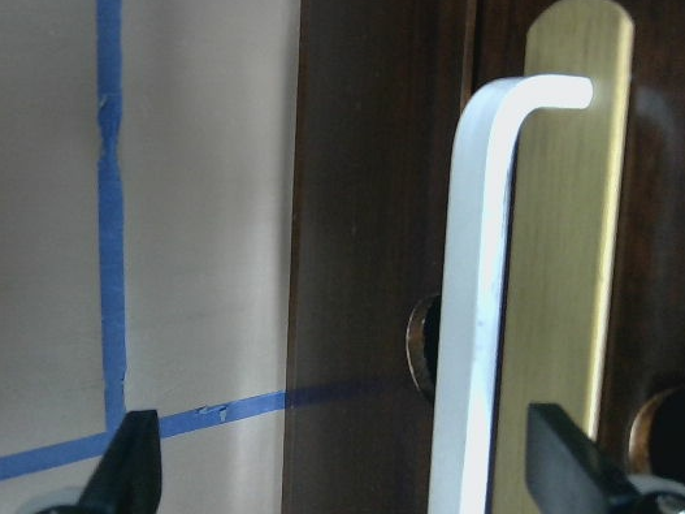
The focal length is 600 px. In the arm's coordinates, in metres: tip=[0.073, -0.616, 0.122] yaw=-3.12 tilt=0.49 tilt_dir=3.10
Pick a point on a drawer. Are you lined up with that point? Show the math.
Drawer: at (373, 215)
Where the gripper would land: (189, 300)
Offset right in the image ≈ 0.058 m
Offset up in the image ≈ 0.042 m
Image right, in the arm's axes = (cos(yaw), sin(yaw)) = (cos(-3.12), sin(-3.12)) = (-1.000, -0.022)
Image up, in the arm's axes = (-sin(yaw), cos(yaw)) = (0.022, -1.000)
Move = offset right × image right + offset up × image up = 0.058 × (-1.000, -0.022) + 0.042 × (0.022, -1.000) = (-0.057, -0.043) m
Goal = tip + move = (0.073, -0.616) + (-0.057, -0.043) = (0.016, -0.659) m
Distance to move = √((-0.057)² + (-0.043)²) = 0.071 m
Lined up (within 0.02 m)? 0.071 ≥ 0.02, so no
